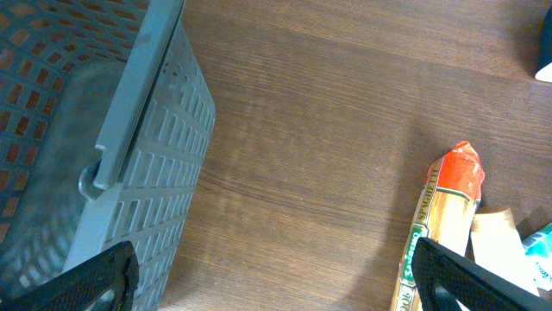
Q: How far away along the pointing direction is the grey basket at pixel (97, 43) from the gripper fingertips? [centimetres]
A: Around 34.2 centimetres forward.
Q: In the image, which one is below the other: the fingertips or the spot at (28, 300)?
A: The spot at (28, 300) appears below the fingertips in the image.
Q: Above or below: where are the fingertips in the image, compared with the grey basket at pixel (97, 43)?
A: In the image, the fingertips are below the grey basket at pixel (97, 43).
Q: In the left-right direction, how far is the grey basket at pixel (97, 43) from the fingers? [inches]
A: That's 9.9 inches left.
